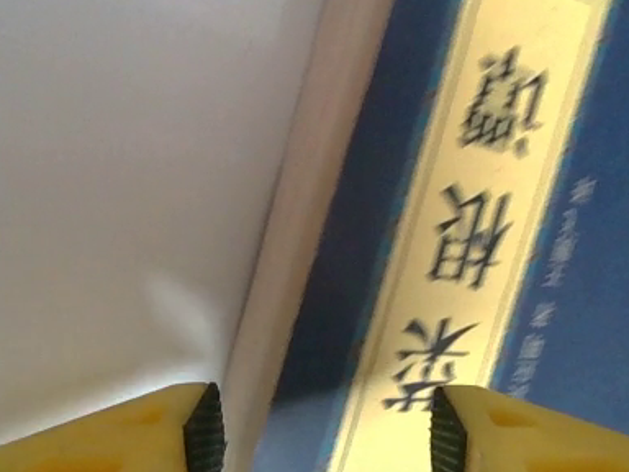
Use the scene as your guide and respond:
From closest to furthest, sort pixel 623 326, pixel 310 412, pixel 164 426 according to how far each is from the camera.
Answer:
pixel 164 426 → pixel 310 412 → pixel 623 326

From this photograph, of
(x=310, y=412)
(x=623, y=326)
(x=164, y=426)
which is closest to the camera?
(x=164, y=426)

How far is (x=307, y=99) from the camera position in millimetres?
100

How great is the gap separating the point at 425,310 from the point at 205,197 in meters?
0.038

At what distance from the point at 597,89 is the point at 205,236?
0.069 metres

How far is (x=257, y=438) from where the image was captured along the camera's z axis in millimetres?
97

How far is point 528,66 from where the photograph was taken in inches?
4.00

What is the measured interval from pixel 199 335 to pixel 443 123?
5.1 centimetres

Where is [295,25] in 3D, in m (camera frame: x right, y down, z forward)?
(-0.003, -0.033, 0.098)

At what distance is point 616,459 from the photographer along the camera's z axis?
7.2cm

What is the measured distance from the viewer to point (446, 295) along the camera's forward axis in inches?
4.07

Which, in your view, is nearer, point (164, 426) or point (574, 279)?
point (164, 426)

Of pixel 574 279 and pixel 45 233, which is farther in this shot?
pixel 574 279

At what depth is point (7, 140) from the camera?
86 millimetres

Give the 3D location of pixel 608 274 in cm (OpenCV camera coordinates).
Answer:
(5.4, 0.7, 11.9)

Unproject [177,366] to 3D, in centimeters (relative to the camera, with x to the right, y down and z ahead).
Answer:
(-2.2, 2.1, 10.5)

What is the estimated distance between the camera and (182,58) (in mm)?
92

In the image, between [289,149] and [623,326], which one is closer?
[289,149]

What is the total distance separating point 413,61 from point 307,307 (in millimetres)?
39

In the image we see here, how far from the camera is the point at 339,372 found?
10.0 cm

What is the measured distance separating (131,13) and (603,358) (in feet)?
0.343

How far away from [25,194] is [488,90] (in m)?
0.069

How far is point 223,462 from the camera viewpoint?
4.04 inches
